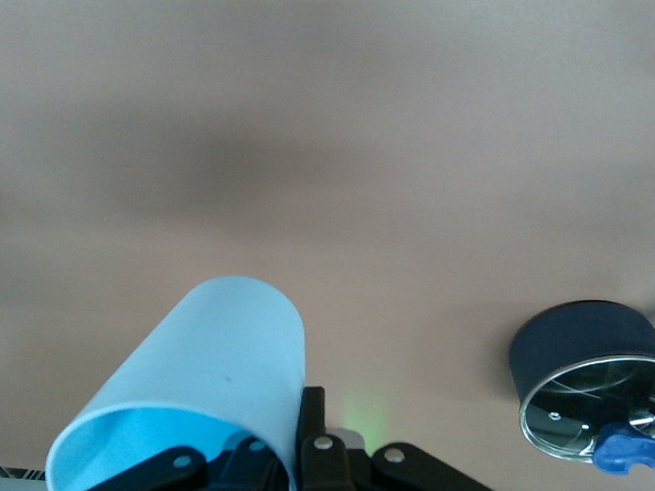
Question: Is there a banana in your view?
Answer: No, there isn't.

Question: Give me the depth of the point at [216, 359]. Measure in inches.
Answer: 5.0

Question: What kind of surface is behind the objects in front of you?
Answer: It is a plain, smooth, greyish-beige surface with soft shadows on it.

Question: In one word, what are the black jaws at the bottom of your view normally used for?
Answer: Gripping

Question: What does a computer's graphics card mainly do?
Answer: It processes and renders the images that are shown on the screen.

